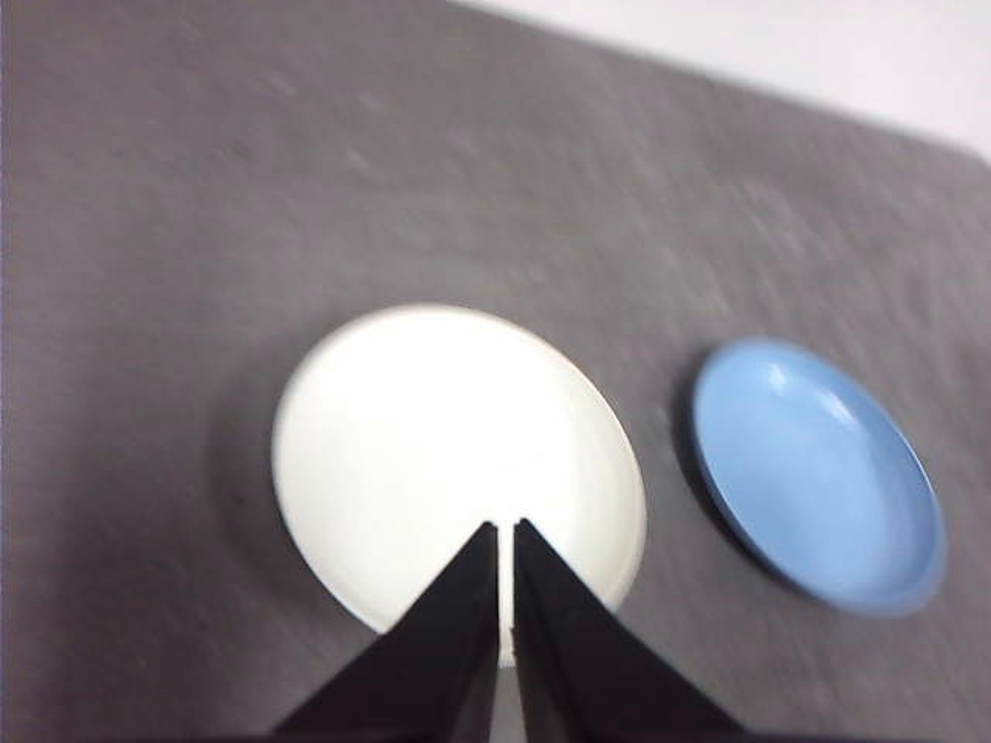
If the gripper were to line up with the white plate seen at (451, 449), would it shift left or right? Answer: left
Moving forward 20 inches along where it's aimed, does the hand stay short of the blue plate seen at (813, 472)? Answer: no
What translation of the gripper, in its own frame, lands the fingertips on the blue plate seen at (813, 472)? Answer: right by 8.5 inches, down by 6.7 inches and forward by 13.3 inches
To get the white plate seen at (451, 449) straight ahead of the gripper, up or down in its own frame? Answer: down
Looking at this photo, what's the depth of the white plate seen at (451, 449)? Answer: 15.4 inches
